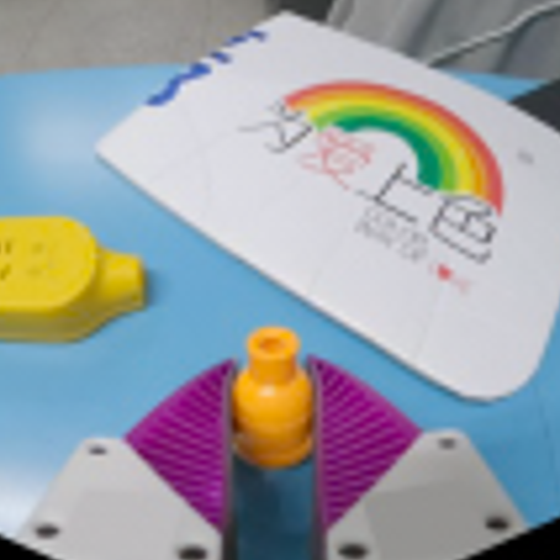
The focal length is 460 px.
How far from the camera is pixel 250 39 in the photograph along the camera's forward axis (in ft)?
1.151

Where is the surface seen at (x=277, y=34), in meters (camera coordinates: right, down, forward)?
(-0.001, -0.209, 0.358)

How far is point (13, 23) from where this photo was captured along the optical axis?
6.055 feet

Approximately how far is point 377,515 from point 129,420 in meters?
0.149

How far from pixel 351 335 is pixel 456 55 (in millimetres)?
542

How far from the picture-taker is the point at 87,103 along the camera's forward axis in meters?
0.304

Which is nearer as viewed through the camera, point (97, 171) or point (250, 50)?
point (97, 171)

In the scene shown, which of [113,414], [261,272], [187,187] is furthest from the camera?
[187,187]

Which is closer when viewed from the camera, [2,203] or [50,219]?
[50,219]

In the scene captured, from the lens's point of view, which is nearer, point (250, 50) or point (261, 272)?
point (261, 272)

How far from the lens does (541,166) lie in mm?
282

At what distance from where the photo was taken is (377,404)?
125mm

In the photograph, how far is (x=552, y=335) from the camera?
23.8 centimetres

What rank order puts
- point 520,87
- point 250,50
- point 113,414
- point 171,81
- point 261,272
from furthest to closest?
point 520,87
point 250,50
point 171,81
point 261,272
point 113,414

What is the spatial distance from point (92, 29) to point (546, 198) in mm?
2199

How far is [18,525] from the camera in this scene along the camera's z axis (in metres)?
0.162

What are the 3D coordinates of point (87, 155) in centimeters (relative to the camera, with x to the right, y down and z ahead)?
(-12.7, -7.7, 27.7)

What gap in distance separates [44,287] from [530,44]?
691 mm

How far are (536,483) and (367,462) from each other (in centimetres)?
15.8

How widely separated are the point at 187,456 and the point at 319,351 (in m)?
0.129

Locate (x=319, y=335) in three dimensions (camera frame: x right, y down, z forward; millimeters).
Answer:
(20, 28, 230)

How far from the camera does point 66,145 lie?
0.919 ft

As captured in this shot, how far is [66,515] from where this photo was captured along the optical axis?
0.076 metres
